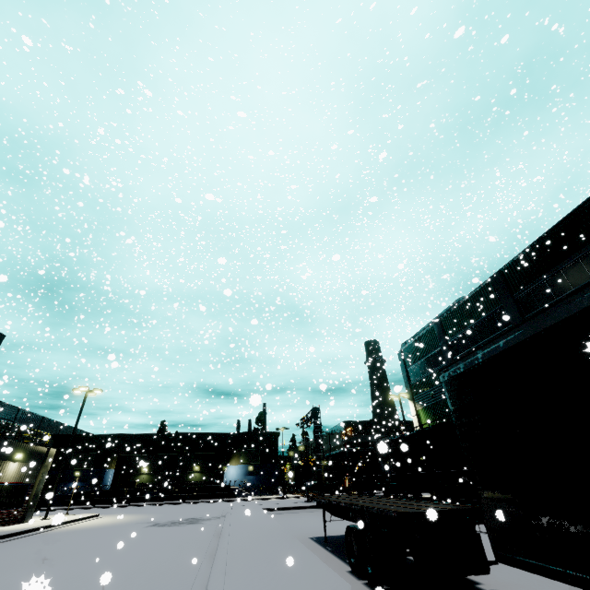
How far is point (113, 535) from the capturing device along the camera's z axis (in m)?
15.9

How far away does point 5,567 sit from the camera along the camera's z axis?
9.88m

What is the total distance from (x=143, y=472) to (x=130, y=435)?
36.3 feet

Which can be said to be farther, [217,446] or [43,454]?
[217,446]

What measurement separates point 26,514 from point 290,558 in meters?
27.5

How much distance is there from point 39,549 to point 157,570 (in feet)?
27.6

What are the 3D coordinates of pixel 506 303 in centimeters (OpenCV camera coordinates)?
(1562, 65, 2178)

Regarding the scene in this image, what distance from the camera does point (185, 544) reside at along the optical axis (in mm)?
12523

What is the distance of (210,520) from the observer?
816 inches

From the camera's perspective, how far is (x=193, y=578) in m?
7.84

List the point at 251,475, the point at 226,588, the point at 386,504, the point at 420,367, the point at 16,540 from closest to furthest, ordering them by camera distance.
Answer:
1. the point at 226,588
2. the point at 386,504
3. the point at 16,540
4. the point at 420,367
5. the point at 251,475

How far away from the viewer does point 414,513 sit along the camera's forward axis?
262 inches

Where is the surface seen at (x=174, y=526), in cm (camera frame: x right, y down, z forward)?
(-740, 1427, 1816)

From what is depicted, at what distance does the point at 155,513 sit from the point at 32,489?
10.9 metres

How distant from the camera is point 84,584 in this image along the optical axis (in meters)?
7.69

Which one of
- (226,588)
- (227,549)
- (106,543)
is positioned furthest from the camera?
(106,543)

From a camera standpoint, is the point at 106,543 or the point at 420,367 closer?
the point at 106,543

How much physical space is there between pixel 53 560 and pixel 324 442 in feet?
202

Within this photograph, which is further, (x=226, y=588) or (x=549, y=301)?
(x=549, y=301)

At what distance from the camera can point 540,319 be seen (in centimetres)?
387

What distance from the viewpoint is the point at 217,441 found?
5822 centimetres

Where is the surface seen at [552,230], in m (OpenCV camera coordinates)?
(16.60, -4.13, 19.00)

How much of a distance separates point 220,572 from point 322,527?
12375mm
